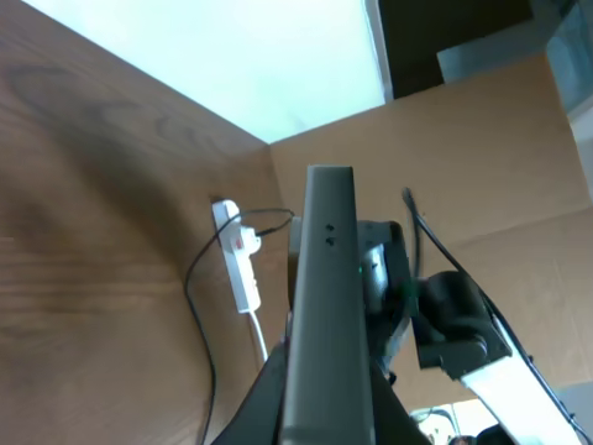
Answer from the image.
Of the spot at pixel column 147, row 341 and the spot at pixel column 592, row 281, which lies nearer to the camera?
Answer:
Going with the spot at pixel column 147, row 341.
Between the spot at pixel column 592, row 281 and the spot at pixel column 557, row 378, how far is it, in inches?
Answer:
roughly 10.0 inches
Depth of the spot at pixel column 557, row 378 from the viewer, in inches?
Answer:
36.3 inches, roughly.
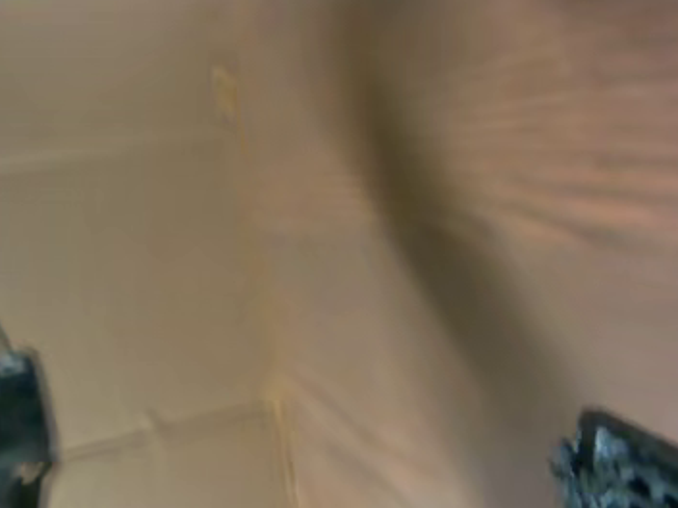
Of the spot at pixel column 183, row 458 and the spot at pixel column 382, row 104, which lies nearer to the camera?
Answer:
Going with the spot at pixel column 382, row 104.
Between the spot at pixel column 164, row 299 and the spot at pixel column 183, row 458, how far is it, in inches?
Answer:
roughly 8.7 inches
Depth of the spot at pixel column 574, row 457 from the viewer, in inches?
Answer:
3.6 inches, roughly.
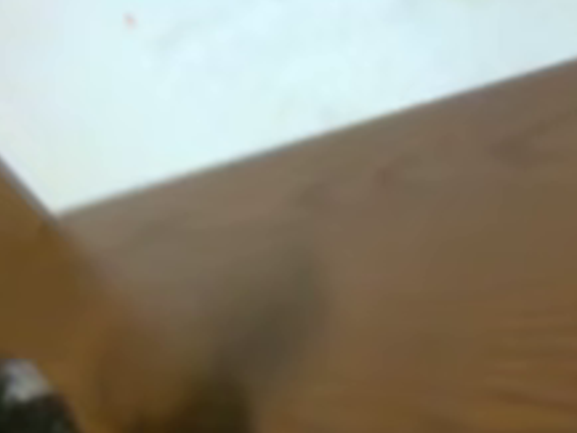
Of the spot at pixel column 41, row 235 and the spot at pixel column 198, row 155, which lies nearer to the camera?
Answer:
Going with the spot at pixel column 198, row 155.
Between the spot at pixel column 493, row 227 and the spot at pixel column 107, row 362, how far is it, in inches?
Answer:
roughly 13.1 inches
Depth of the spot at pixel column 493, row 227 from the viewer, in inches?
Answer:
19.9 inches, roughly.
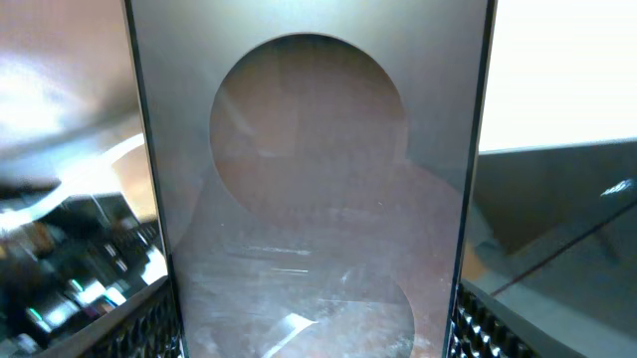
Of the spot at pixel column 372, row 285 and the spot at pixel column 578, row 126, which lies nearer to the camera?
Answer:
Going with the spot at pixel column 372, row 285.
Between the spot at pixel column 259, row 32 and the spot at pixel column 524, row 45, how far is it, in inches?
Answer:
roughly 19.8 inches
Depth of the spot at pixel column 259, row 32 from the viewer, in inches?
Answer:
2.5 inches, roughly.
